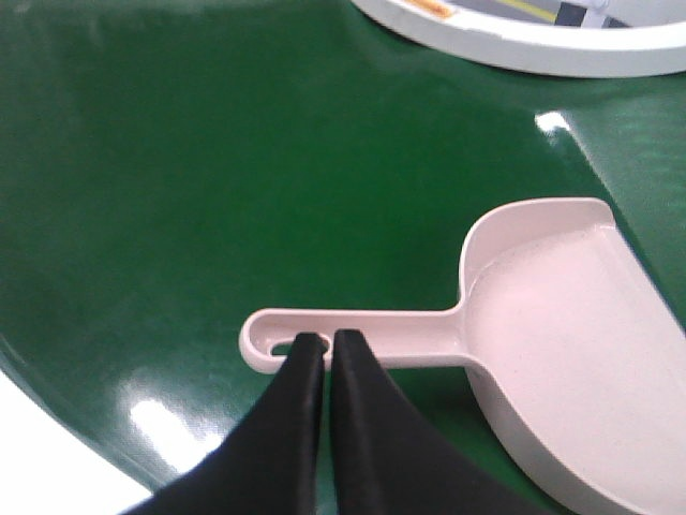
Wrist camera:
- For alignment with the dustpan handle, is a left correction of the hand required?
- nope
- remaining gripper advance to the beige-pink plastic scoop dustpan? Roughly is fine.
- 0.20 m
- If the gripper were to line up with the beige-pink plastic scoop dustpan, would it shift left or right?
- right
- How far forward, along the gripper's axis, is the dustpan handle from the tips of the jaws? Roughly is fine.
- 0.14 m
